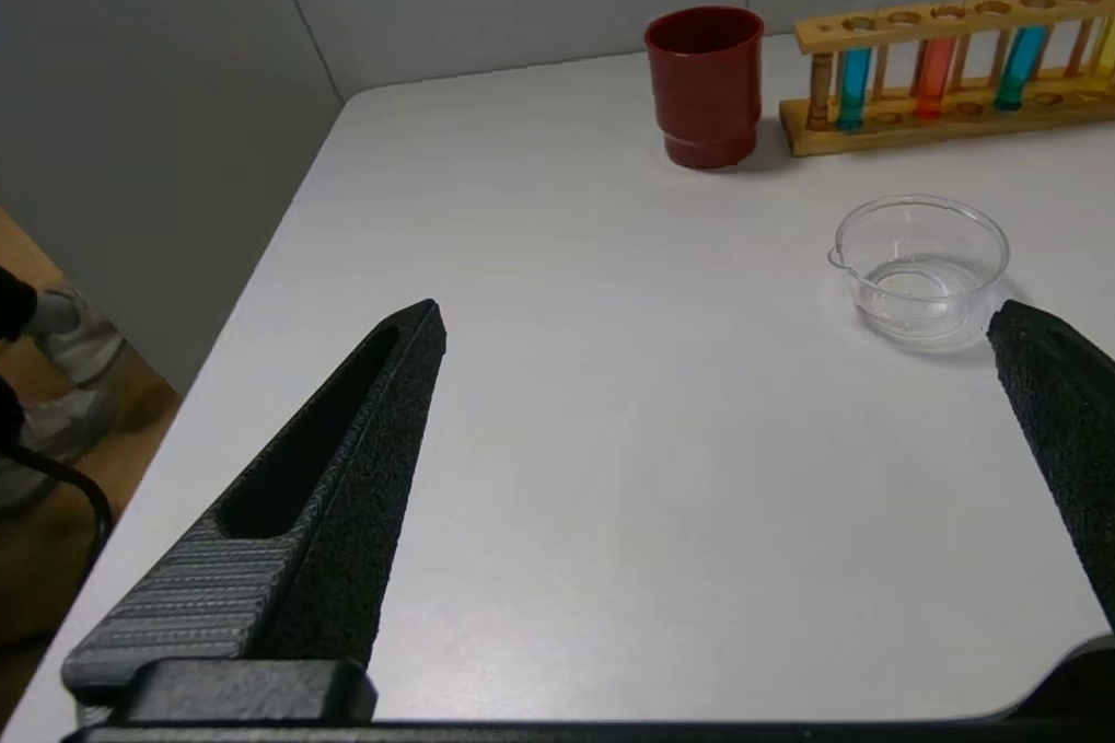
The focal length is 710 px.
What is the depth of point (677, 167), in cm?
52.6
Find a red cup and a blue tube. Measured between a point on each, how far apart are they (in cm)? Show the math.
Red cup: pixel (718, 73), depth ≈ 46.3 cm
Blue tube: pixel (1020, 68), depth ≈ 48.8 cm
Gap across the image ≈ 21.3 cm
Depth gap = 48.8 − 46.3 = 2.5 cm
Total distance = √(gap across the image² + depth gap²) = √(21.3² + 2.5²) = 21.4 cm
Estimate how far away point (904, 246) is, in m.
0.426
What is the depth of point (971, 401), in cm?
34.4
